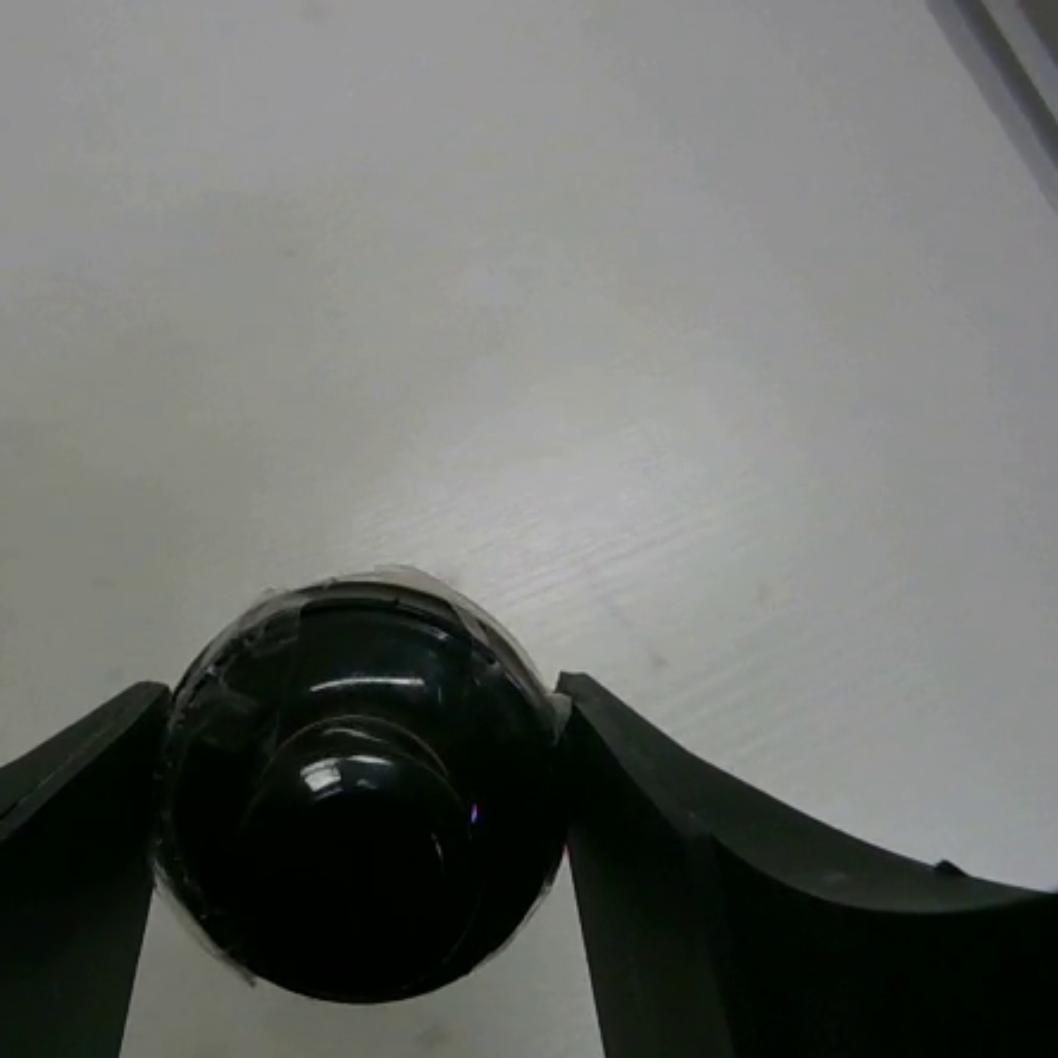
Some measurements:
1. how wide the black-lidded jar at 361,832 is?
1.9 inches
